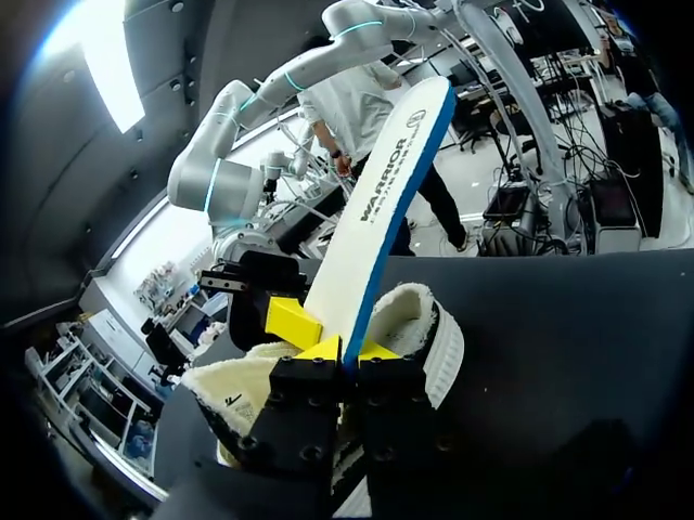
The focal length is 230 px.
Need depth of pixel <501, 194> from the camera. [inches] about 36.3 inches
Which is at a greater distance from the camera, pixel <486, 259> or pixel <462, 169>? pixel <462, 169>
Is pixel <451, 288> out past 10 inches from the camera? nope
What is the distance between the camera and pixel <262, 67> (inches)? about 114.5 inches
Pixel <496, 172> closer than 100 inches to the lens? yep
